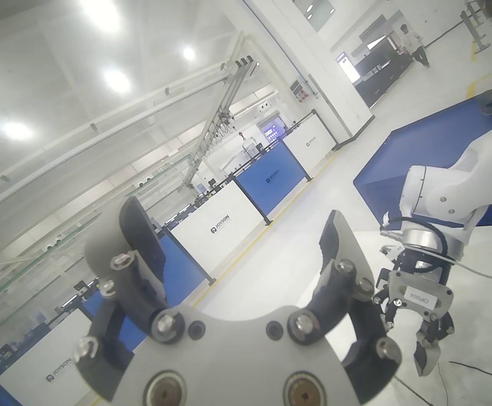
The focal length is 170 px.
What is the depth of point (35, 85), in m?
2.318
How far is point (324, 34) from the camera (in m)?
3.714
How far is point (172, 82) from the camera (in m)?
3.494
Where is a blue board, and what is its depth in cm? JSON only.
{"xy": [275, 173], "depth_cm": 299.5}
